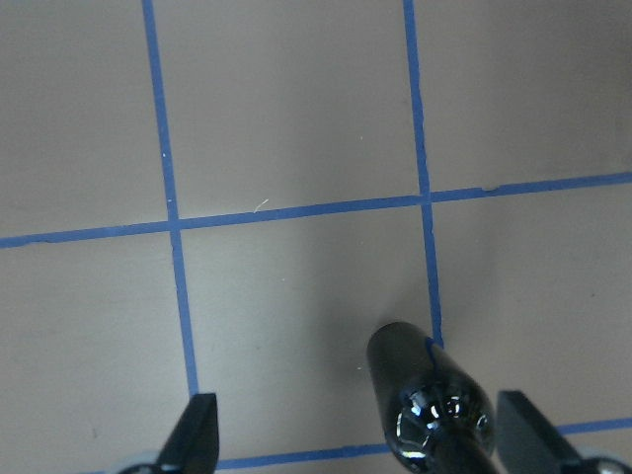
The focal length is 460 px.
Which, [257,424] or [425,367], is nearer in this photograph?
[425,367]

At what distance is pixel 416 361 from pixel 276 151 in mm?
231

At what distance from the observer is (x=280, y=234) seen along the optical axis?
1.436ft

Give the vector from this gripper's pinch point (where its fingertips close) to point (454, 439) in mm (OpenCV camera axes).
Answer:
(63, 55, 93)

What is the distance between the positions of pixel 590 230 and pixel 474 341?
15.3 centimetres

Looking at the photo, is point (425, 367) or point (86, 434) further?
point (86, 434)

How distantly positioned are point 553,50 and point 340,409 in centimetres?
39.8

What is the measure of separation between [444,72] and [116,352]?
41.4 cm

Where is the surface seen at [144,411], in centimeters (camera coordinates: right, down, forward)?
(-17.2, 17.1, 44.7)

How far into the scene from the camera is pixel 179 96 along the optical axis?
432 millimetres

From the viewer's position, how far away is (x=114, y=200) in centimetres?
43.7

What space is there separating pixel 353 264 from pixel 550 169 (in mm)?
208

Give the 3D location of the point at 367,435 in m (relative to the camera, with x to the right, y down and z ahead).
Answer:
(0.046, 0.196, 0.447)

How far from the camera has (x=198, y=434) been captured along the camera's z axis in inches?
4.95

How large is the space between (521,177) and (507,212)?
0.120 feet

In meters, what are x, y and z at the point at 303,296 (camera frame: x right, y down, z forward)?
(-0.016, 0.058, 0.441)

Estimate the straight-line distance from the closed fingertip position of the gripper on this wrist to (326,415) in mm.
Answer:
308

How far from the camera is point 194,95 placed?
17.00 inches

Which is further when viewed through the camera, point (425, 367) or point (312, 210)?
point (312, 210)

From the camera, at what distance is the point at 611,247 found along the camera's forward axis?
1.436ft

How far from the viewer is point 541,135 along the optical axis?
0.433 metres

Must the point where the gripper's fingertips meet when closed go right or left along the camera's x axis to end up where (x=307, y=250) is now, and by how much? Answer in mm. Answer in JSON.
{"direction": "left", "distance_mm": 24}

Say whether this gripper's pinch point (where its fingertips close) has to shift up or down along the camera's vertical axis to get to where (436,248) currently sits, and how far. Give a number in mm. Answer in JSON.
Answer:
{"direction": "up", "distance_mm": 47}

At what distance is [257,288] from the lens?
44.0cm

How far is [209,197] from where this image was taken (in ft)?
1.432
